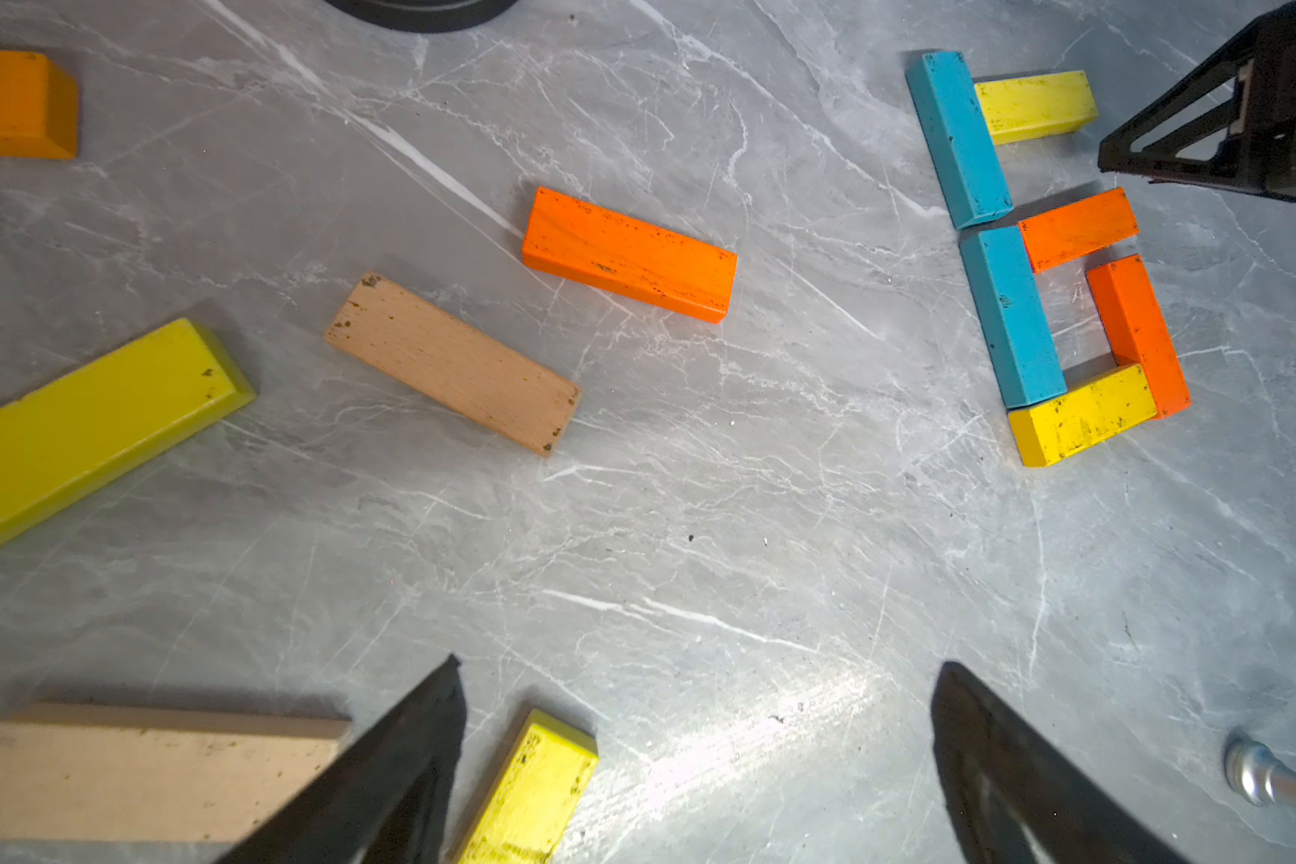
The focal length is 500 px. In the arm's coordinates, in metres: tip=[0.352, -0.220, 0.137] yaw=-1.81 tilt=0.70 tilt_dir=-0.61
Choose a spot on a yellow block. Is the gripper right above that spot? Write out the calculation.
Yellow block: pixel (177, 366)
Where the gripper would land: (621, 590)
Error right in the picture ~ -0.149 m
Error up in the picture ~ 0.076 m
Picture right, in the arm's axes = (cos(yaw), sin(yaw)) = (cos(-1.81), sin(-1.81)) = (-0.237, -0.972)
Picture up, in the arm's axes = (-sin(yaw), cos(yaw)) = (0.972, -0.237)
Move = error right * picture right + error up * picture up = -0.149 * (-0.237, -0.972) + 0.076 * (0.972, -0.237) = (0.109, 0.127) m
Target = tip + move = (0.352, -0.220) + (0.109, 0.127) = (0.461, -0.093) m
Length of the move = sqrt(0.109**2 + 0.127**2) = 0.167 m
Lined up (within 0.02 m)? 0.167 >= 0.02, so no
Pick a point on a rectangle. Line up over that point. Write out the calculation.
Rectangle: pixel (397, 332)
Where the gripper would land: (621, 590)
Error right in the picture ~ -0.085 m
Error up in the picture ~ 0.091 m
Picture right, in the arm's axes = (cos(yaw), sin(yaw)) = (cos(-1.81), sin(-1.81)) = (-0.237, -0.972)
Picture up, in the arm's axes = (-sin(yaw), cos(yaw)) = (0.972, -0.237)
Move = error right * picture right + error up * picture up = -0.085 * (-0.237, -0.972) + 0.091 * (0.972, -0.237) = (0.109, 0.061) m
Target = tip + move = (0.352, -0.220) + (0.109, 0.061) = (0.461, -0.159) m
Length of the move = sqrt(0.109**2 + 0.061**2) = 0.125 m
Lined up to begin with (within 0.02 m)? 0.125 >= 0.02, so no
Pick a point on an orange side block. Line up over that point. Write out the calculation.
Orange side block: pixel (1085, 225)
Where the gripper would land: (621, 590)
Error right in the picture ~ 0.258 m
Error up in the picture ~ 0.176 m
Picture right, in the arm's axes = (cos(yaw), sin(yaw)) = (cos(-1.81), sin(-1.81)) = (-0.237, -0.972)
Picture up, in the arm's axes = (-sin(yaw), cos(yaw)) = (0.972, -0.237)
Move = error right * picture right + error up * picture up = 0.258 * (-0.237, -0.972) + 0.176 * (0.972, -0.237) = (0.110, -0.292) m
Target = tip + move = (0.352, -0.220) + (0.110, -0.292) = (0.462, -0.512) m
Length of the move = sqrt(0.110**2 + (-0.292)**2) = 0.312 m
Lined up to begin with (within 0.02 m)? 0.312 >= 0.02, so no
